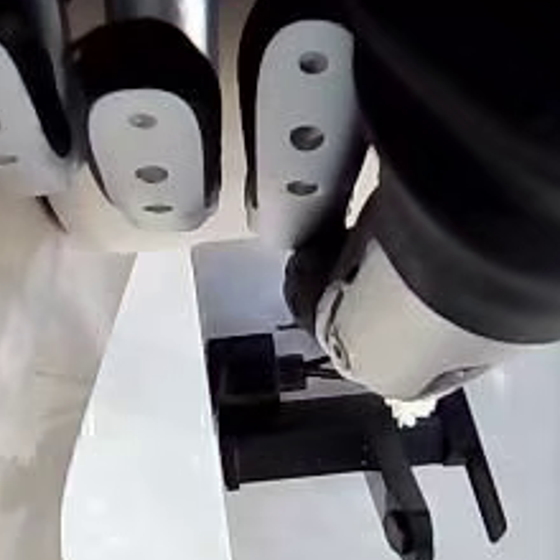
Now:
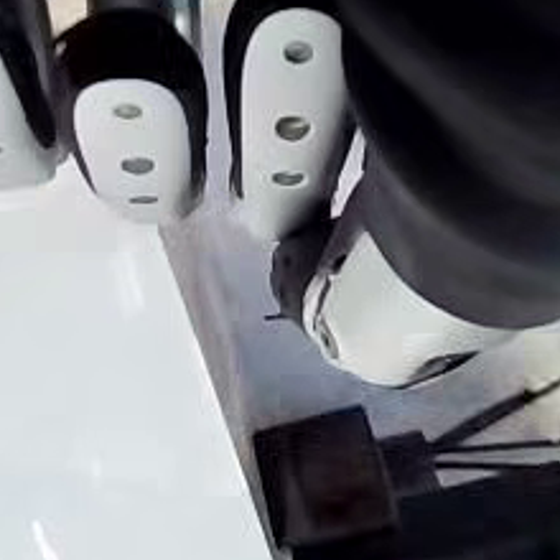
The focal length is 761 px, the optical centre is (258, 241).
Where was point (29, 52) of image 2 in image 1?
on the gripper
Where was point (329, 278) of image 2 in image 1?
on the gripper
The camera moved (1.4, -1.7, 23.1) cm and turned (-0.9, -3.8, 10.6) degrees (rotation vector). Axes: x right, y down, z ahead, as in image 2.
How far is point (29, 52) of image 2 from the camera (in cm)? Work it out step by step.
Match in image 1: it moves with the camera, so can't triangulate
Estimated depth ~ 9.7 cm
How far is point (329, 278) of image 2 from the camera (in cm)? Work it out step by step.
Match in image 1: it moves with the camera, so can't triangulate
Estimated depth ~ 10.5 cm
